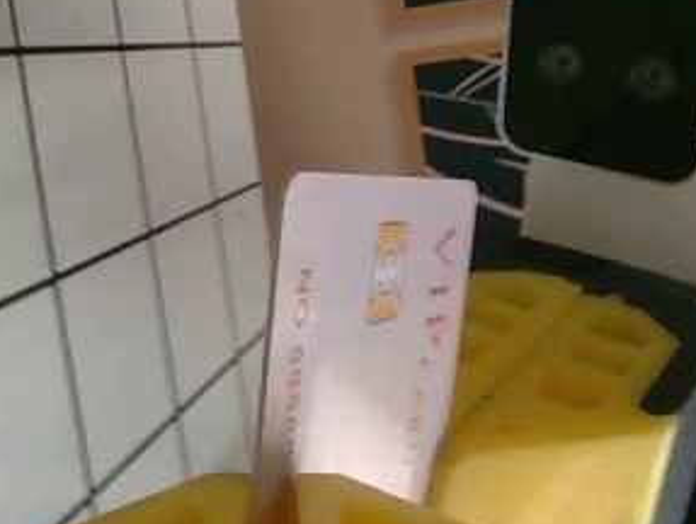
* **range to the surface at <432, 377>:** 12.4cm
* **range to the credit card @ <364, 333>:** 10.5cm
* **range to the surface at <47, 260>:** 40.6cm
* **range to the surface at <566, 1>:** 18.8cm
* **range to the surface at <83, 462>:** 42.9cm
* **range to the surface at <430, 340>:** 12.0cm
